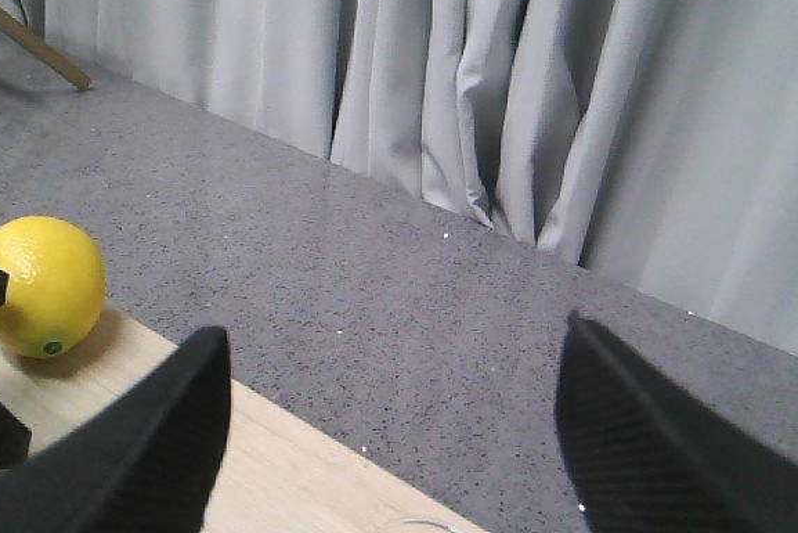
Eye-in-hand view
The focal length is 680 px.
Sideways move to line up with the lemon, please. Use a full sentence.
The horizontal offset in the image from the tool tip to the lemon is 0.182 m left.
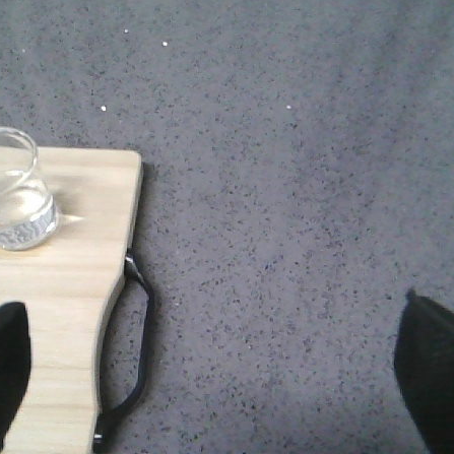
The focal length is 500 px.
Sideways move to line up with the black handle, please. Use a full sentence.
The horizontal offset in the image from the tool tip to the black handle is 0.055 m left.
